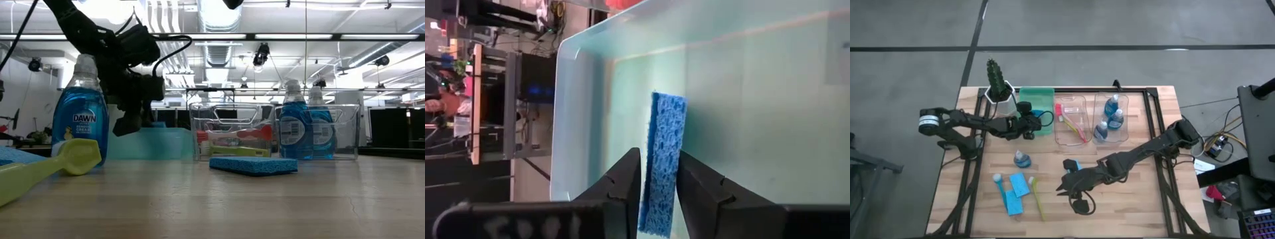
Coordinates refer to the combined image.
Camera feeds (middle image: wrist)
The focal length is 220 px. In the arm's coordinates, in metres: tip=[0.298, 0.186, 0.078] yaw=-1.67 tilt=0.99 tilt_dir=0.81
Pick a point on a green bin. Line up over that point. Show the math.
Green bin: pixel (584, 100)
Spot straight below the gripper: (732, 159)
Error right in the picture ≈ -0.158 m
Error up in the picture ≈ 0.075 m
Picture right, in the arm's axes = (cos(yaw), sin(yaw)) = (cos(-1.67), sin(-1.67)) = (-0.099, -0.995)
Picture up, in the arm's axes = (-sin(yaw), cos(yaw)) = (0.995, -0.099)
Move = error right · picture right + error up · picture up = -0.158 · (-0.099, -0.995) + 0.075 · (0.995, -0.099) = (0.090, 0.150) m
Target = tip + move = (0.298, 0.186) + (0.090, 0.150) = (0.388, 0.336) m
Distance to move = √(0.090² + 0.150²) = 0.175 m
Already lined up (within 0.02 m)? 0.175 ≥ 0.02, so no
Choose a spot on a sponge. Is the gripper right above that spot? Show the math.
Sponge: pixel (665, 159)
Spot straight below the gripper: (732, 159)
Error right in the picture ≈ 0.011 m (as if seen from straight overhead; perspective puts the point's pixel left of the landing spot)
Error up in the picture ≈ 0.000 m
Picture right, in the arm's axes = (cos(yaw), sin(yaw)) = (cos(-1.67), sin(-1.67)) = (-0.099, -0.995)
Picture up, in the arm's axes = (-sin(yaw), cos(yaw)) = (0.995, -0.099)
Move = error right · picture right + error up · picture up = 0.011 · (-0.099, -0.995) + 0.000 · (0.995, -0.099) = (-0.001, -0.011) m
Target = tip + move = (0.298, 0.186) + (-0.001, -0.011) = (0.297, 0.175) m
Distance to move = √((-0.001)² + (-0.011)²) = 0.011 m
Lined up (within 0.02 m)? 0.011 < 0.02, so yes
